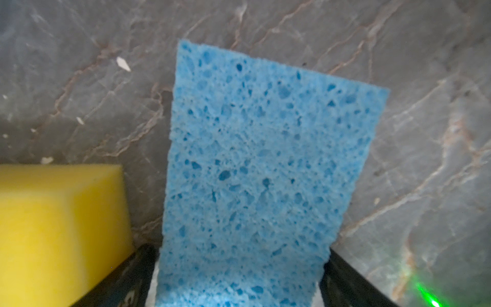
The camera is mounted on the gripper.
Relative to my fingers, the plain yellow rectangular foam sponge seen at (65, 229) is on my left.
